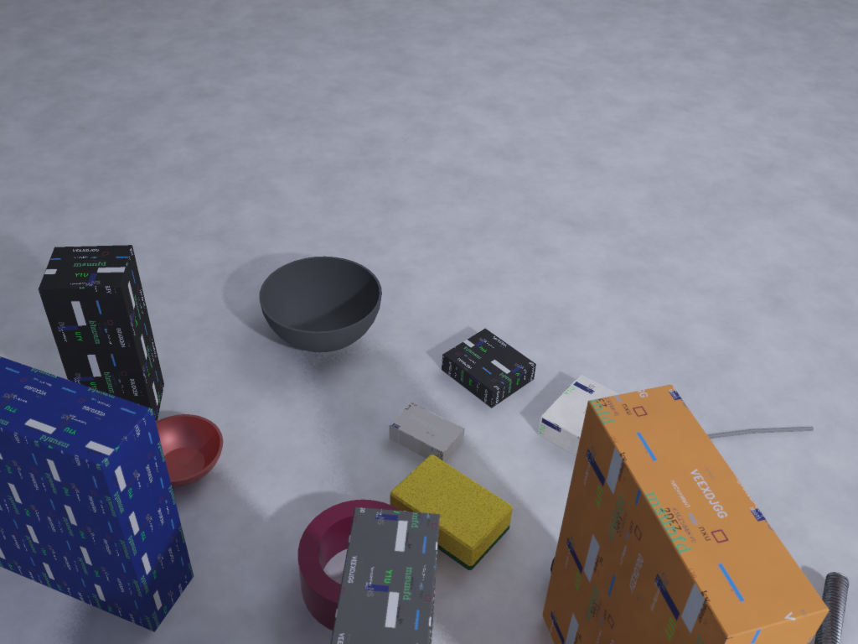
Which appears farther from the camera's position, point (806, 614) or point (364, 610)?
point (364, 610)

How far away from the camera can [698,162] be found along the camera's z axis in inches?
55.42

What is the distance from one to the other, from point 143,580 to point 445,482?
0.289 meters

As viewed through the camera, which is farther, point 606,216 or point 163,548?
point 606,216

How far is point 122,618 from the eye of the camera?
778mm

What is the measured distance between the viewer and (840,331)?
3.623 feet

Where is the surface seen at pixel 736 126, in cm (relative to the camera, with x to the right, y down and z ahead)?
(52.0, -33.1, 150.3)

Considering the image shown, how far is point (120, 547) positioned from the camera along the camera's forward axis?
0.694 m

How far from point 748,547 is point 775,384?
550mm

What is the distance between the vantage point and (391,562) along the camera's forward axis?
0.572 meters

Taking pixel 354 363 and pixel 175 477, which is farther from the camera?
pixel 354 363

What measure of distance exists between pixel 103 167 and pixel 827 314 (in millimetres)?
1045

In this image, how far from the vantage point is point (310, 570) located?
0.766m

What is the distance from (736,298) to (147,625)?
2.630ft

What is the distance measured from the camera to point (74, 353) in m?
0.869

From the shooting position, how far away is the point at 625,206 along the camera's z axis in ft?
4.277

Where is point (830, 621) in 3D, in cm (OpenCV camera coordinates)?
(34.5, 25.7, 76.2)
